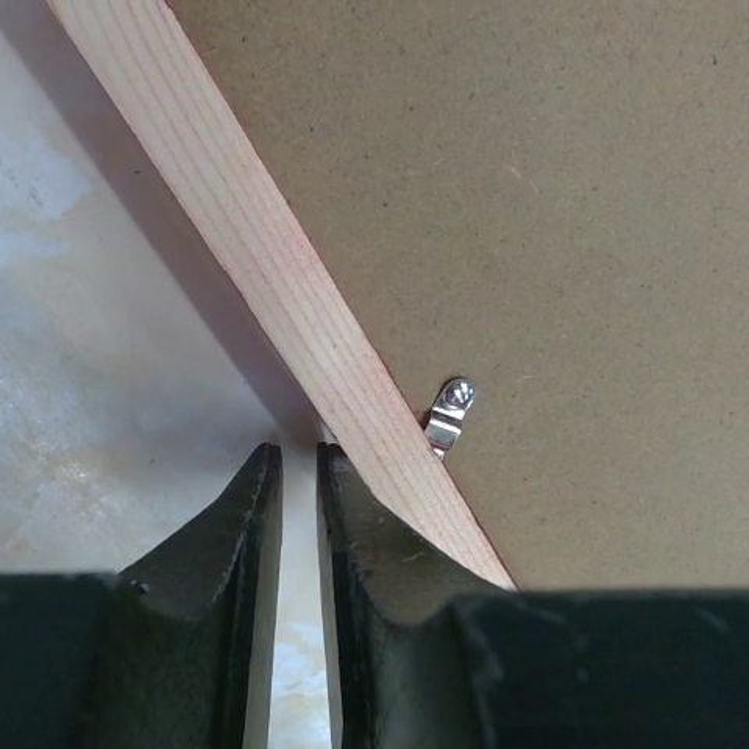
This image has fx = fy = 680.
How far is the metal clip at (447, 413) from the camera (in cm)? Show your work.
True span ≈ 1.7 cm
Edges: (433, 448), (462, 378)
Apparent span = √((462 - 433)² + (448 - 378)²) = 76 px
Depth = focal length × true span / apparent span = 680 × 1.7 / 76 = 15.2 cm
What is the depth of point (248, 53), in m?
0.120
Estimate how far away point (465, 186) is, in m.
0.132
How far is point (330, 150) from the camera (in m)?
0.126
